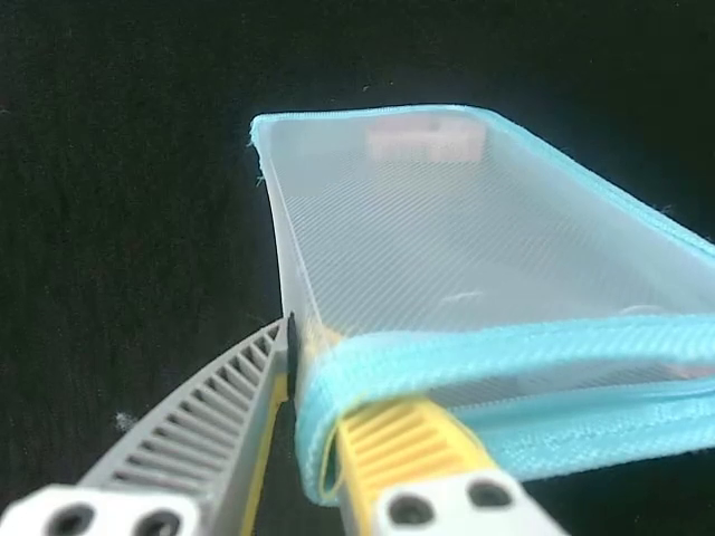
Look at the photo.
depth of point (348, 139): 0.275 m
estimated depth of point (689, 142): 0.299 m
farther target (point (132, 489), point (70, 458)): Point (70, 458)
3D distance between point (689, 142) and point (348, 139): 0.202 m
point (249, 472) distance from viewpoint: 0.094 m
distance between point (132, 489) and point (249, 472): 0.022 m
